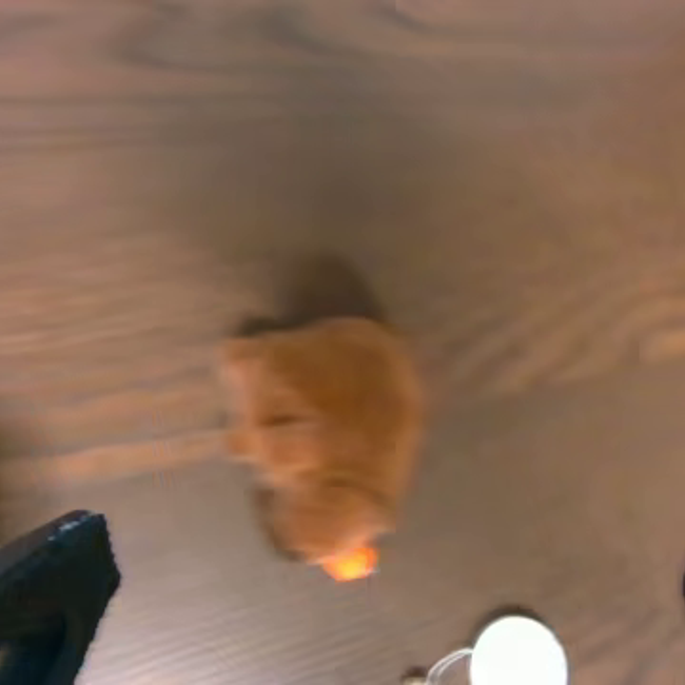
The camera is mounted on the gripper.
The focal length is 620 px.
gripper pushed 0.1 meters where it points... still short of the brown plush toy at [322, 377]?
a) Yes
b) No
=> a
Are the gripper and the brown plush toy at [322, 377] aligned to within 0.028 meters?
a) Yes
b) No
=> b
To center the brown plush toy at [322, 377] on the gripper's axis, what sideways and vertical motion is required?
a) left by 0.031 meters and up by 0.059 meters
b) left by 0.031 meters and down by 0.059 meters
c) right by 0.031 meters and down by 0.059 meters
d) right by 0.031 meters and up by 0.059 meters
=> b
